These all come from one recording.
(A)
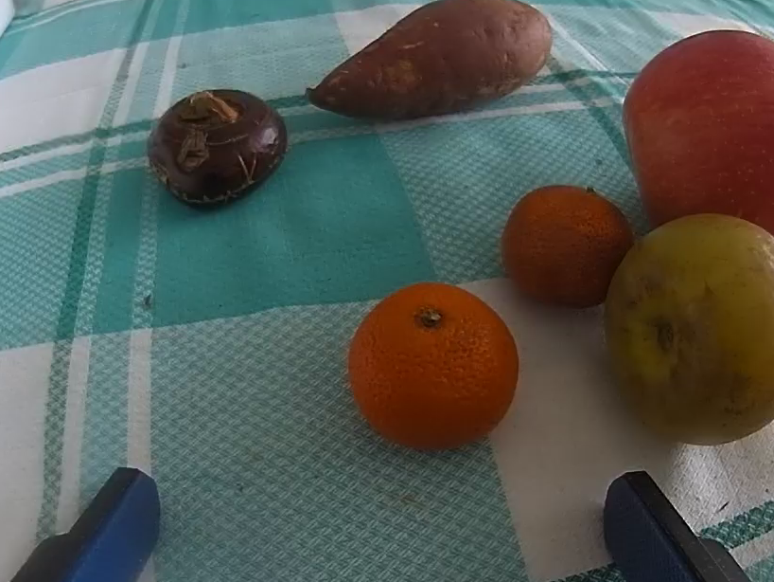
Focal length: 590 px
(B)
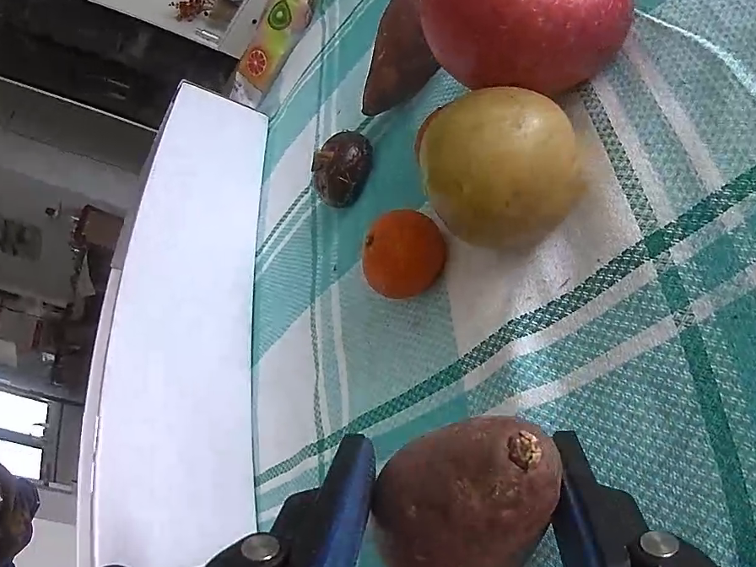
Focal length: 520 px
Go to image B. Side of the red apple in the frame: right.
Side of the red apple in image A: right.
